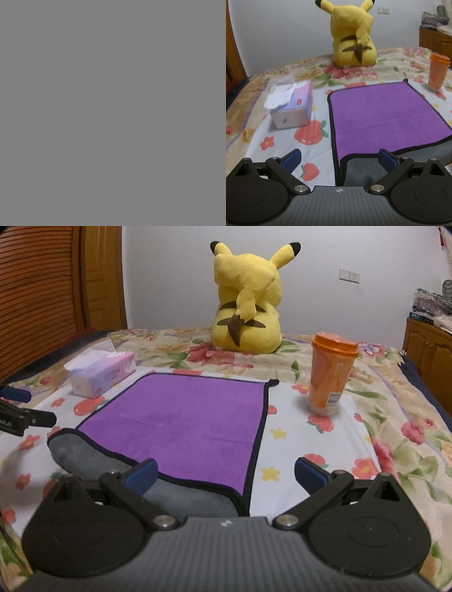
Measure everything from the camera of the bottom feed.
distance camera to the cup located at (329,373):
11.7 inches
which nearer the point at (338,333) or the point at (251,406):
the point at (251,406)
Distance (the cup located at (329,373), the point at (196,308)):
62.4 inches
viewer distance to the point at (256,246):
47.4 inches
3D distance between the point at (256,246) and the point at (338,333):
37.0 inches
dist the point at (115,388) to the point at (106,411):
4.2 inches
